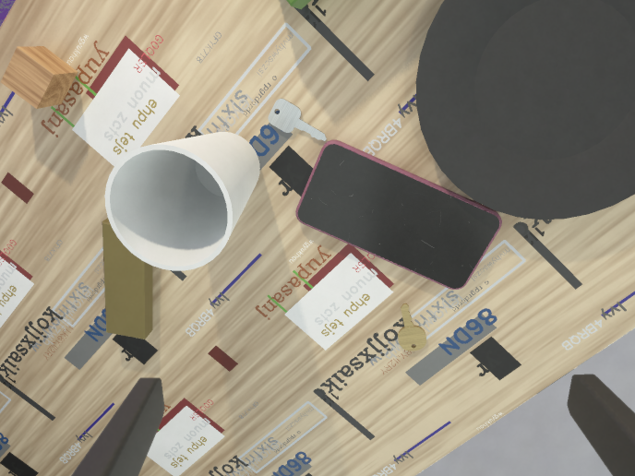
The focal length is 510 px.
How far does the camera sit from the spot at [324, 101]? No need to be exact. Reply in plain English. It's 376 millimeters away.
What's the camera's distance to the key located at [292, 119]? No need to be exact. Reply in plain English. Roughly 380 millimeters from the viewpoint.
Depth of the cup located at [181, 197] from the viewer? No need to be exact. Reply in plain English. Roughly 376 millimeters from the viewpoint.
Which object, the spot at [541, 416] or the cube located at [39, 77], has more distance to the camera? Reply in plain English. My answer is the spot at [541, 416].
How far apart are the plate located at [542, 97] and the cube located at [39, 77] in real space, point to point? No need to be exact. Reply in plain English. Roughly 352 millimeters.
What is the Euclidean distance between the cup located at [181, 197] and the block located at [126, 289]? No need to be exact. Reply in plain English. Approximately 111 millimeters.
